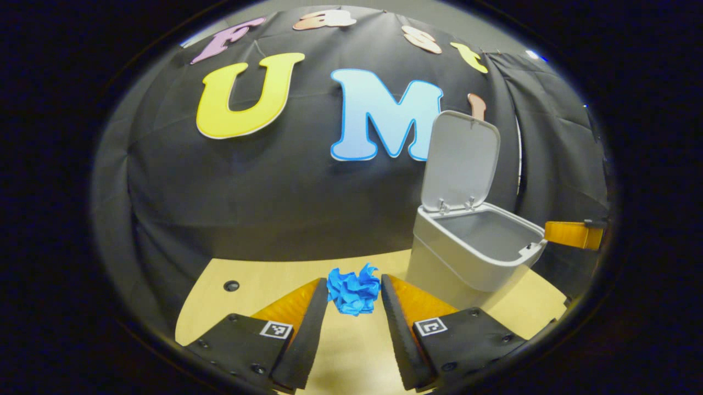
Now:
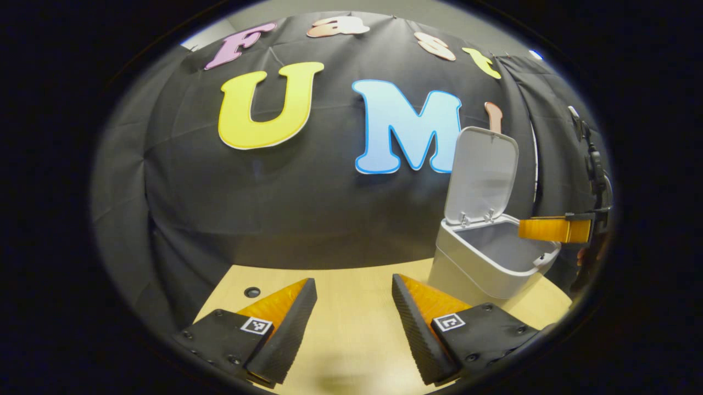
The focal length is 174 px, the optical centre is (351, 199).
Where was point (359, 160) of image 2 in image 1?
[334, 147]
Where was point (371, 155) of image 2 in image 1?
[347, 142]
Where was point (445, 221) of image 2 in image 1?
[422, 208]
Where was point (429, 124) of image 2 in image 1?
[408, 112]
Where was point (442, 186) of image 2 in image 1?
[419, 173]
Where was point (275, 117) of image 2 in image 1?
[252, 105]
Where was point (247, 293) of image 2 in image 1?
[227, 287]
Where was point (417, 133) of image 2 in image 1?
[395, 121]
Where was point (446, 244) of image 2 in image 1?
[425, 233]
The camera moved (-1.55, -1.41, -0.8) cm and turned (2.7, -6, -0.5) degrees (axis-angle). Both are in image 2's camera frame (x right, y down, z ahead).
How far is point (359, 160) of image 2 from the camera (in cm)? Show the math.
Same point in image 1: (334, 147)
Lens distortion: too large to triangulate
Depth by eye ≈ 42.5 cm
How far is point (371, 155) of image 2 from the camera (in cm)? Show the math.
Same point in image 1: (347, 142)
Lens distortion: too large to triangulate
Depth by eye ≈ 42.9 cm
